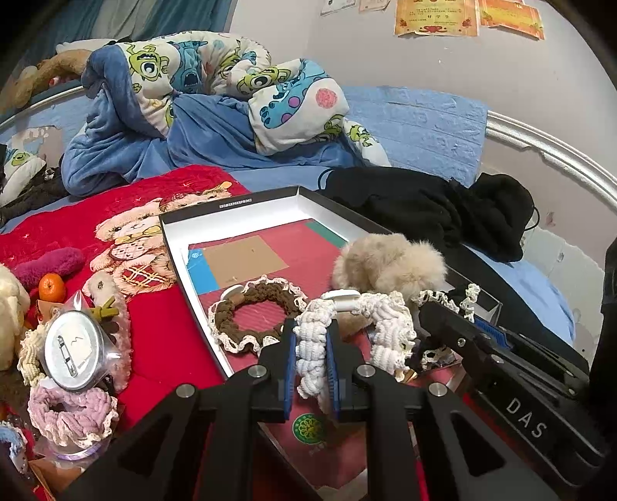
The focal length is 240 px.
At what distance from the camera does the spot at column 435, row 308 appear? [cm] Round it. Maybe 13 cm.
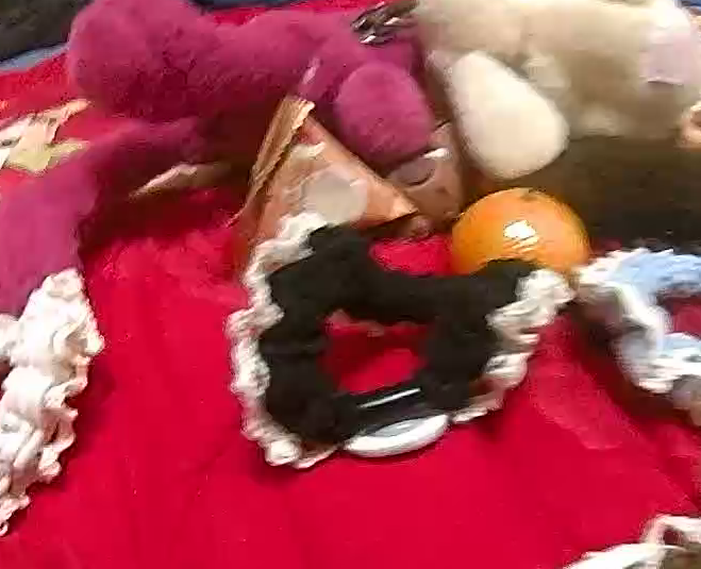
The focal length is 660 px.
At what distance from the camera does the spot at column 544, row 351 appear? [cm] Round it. Maybe 15 cm.
